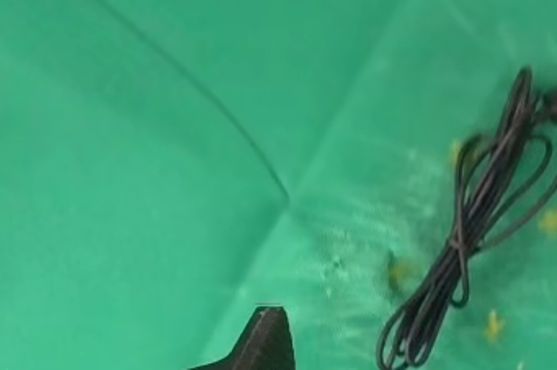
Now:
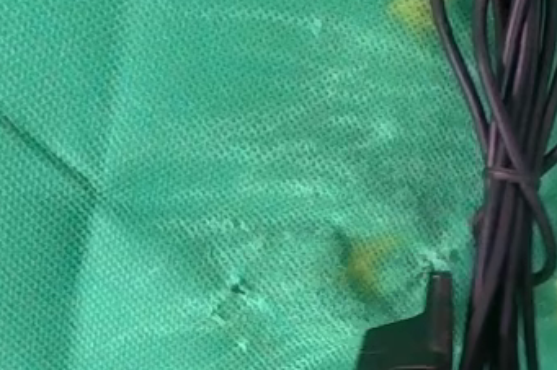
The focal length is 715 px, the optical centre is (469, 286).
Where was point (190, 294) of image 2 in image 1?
[314, 260]
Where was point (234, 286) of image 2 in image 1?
[336, 262]
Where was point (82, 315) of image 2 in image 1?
[261, 255]
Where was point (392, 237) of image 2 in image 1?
[415, 263]
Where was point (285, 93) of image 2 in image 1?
[387, 181]
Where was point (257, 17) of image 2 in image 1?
[386, 144]
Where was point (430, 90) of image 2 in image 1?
[454, 199]
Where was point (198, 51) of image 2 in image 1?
[355, 152]
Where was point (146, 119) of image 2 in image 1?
[322, 175]
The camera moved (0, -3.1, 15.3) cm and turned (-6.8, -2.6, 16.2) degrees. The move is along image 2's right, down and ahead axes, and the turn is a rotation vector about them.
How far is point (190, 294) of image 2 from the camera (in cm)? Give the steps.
Same point in image 1: (314, 260)
Lens distortion: small
Without the rotation = (314, 260) rotated by (6.8, 2.6, -16.2) degrees = (333, 216)
Shift in x = 333 − 190 = 143 px
Pixels from centre = 333 − 469 = -136 px
Depth = (focal length × move right − pixels from centre × move ahead) / shift = (715 × 0 − (-136) × 15.3) / 143 = (0 − (-2080.8)) / 143 = 2080.8 / 143 = 14.6 cm
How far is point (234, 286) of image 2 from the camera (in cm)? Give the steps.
Same point in image 1: (336, 262)
Lens distortion: small
Without the rotation = (336, 262) rotated by (6.8, 2.6, -16.2) degrees = (355, 212)
Shift in x = 355 − 234 = 121 px
Pixels from centre = 355 − 469 = -114 px
Depth = (focal length × move right − pixels from centre × move ahead) / shift = (715 × 0 − (-114) × 15.3) / 121 = (0 − (-1744.2)) / 121 = 1744.2 / 121 = 14.4 cm
